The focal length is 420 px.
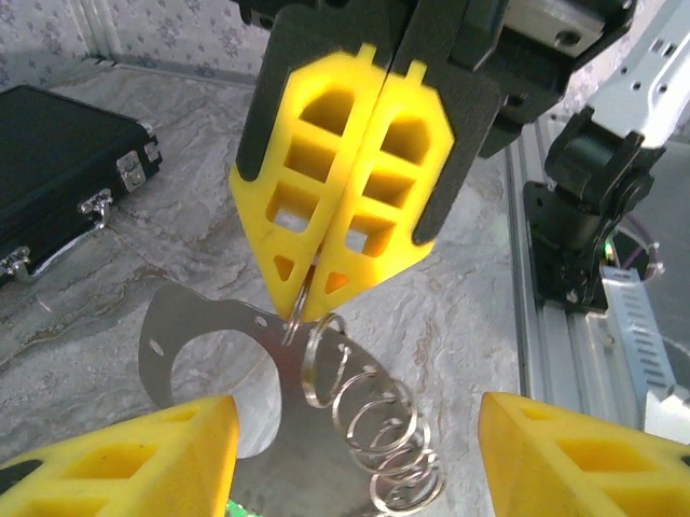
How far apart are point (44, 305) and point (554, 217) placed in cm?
50.3

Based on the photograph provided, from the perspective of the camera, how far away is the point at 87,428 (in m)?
0.31

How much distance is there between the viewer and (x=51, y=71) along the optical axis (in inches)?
26.99

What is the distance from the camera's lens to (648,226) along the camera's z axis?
517 mm

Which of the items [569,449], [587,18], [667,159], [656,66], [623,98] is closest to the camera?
[569,449]

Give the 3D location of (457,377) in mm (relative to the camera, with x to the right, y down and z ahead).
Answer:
(91, 101, 360)

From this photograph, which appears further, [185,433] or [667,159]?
[667,159]

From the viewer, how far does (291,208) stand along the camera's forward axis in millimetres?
109

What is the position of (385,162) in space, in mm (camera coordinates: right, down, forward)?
(8, -22, 96)

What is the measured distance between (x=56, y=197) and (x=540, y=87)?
0.42 m

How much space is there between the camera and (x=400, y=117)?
95 mm

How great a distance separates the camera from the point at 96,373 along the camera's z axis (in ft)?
1.11

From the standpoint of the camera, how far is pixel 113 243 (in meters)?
0.43

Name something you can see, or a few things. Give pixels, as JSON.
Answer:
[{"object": "keyring", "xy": [395, 439]}]

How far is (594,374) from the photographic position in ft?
1.22

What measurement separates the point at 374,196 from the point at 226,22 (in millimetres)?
738

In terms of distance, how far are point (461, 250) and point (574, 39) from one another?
14.36 inches

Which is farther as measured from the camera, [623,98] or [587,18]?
[623,98]
